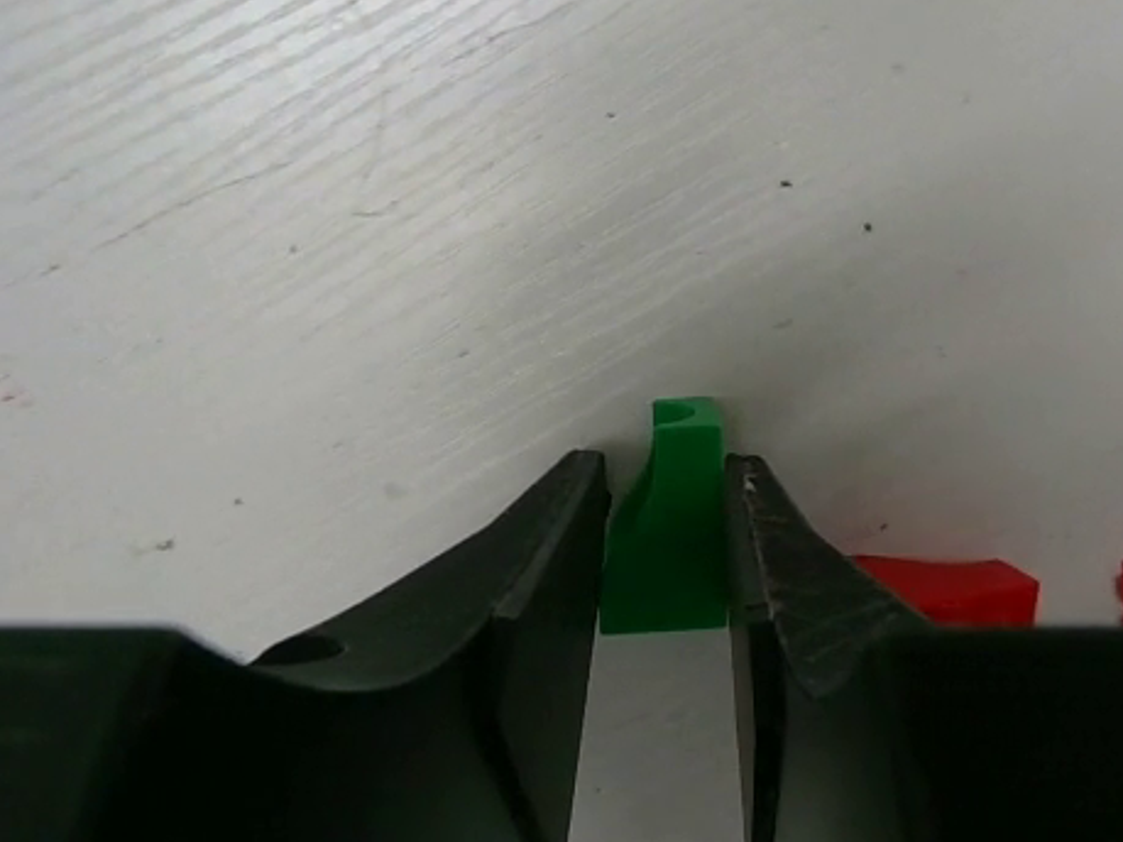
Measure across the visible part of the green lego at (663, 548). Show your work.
True size ≈ 3.6 cm
Opposite edges: (663, 400), (663, 630)
Apparent size = 630 - 400 = 230 px
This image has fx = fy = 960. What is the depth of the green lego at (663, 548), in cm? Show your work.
Distance = focal length · true size / apparent size = 960 · 3.6 / 230 = 15.0 cm
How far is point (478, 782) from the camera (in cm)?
7.4
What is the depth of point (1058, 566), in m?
0.161
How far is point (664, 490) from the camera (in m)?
0.147
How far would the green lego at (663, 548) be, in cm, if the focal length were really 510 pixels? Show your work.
Distance = focal length · true size / apparent size = 510 · 3.6 / 230 = 8.0 cm
